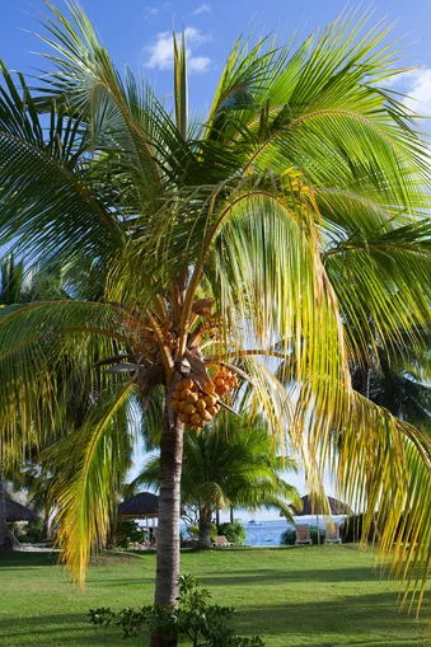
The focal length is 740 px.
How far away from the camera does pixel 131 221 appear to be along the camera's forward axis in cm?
599

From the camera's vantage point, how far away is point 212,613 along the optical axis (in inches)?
253

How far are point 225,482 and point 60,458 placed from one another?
16.4 metres

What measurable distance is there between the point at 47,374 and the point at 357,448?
3034 mm

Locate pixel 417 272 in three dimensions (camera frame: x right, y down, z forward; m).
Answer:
(1.51, -0.38, 5.57)

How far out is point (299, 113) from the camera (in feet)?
17.1

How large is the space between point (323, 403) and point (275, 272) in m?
1.16

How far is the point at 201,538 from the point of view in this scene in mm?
22727

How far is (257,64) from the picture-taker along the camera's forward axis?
19.5 feet

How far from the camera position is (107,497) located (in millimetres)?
8103

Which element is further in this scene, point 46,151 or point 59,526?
point 59,526

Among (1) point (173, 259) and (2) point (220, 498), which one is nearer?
(1) point (173, 259)

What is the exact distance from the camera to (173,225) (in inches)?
176

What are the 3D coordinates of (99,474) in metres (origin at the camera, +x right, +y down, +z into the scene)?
(-1.22, 1.60, 7.83)

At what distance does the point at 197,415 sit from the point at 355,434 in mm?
1364

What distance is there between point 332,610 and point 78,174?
7.32 m

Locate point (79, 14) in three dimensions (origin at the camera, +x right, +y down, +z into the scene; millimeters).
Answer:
(-1046, -2374, 5762)

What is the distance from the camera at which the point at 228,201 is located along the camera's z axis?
4416mm

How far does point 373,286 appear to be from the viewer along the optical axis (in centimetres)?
586

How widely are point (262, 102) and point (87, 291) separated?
2.31m

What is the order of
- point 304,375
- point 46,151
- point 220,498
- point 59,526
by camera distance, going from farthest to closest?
1. point 220,498
2. point 59,526
3. point 46,151
4. point 304,375

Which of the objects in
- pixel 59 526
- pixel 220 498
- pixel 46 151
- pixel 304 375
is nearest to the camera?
pixel 304 375

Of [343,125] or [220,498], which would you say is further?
[220,498]
